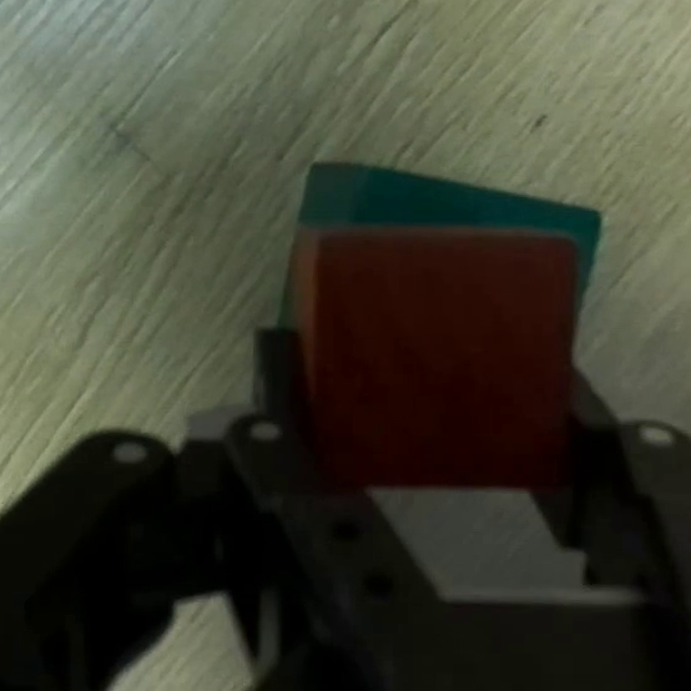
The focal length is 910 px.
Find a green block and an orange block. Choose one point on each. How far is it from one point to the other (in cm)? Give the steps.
Green block: pixel (452, 200), depth ~ 19.4 cm
Orange block: pixel (440, 353), depth ~ 14.2 cm
Gap across the image ~ 3.3 cm
Depth gap = 19.4 - 14.2 = 5.2 cm
Straight-line distance = sqrt(gap across the image**2 + depth gap**2) = sqrt(3.3**2 + 5.2**2) = 6.2 cm
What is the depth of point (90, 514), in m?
0.110
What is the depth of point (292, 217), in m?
0.223
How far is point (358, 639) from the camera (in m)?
0.083
